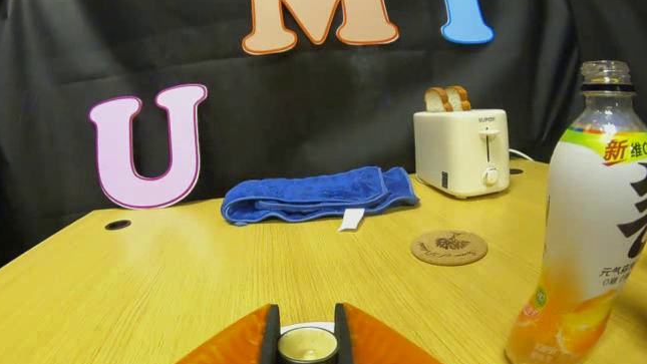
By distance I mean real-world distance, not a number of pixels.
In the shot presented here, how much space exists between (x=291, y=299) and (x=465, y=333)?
0.162 m

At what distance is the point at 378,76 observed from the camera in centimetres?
69.3

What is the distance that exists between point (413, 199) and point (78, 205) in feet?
2.523

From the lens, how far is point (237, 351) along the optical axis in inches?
4.15

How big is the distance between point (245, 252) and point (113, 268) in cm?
18.6

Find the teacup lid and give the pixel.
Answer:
[306, 346]

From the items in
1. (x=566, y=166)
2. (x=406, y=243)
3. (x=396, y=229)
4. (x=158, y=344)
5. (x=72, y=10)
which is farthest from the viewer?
(x=72, y=10)

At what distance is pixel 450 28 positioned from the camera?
67.6cm

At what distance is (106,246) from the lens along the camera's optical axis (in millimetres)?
425

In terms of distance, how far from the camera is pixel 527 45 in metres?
0.704

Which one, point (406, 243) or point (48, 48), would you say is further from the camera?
point (48, 48)

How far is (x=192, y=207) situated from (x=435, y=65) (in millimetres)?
684

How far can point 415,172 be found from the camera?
0.771m

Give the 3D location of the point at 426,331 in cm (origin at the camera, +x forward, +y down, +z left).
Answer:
(21.7, 13.3, -8.1)

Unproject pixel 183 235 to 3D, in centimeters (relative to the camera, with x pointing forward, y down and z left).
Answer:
(47.9, 10.0, 22.7)

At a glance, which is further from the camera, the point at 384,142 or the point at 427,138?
the point at 384,142

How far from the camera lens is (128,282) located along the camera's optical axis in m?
0.312

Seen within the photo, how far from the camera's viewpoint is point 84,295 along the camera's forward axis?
269 mm
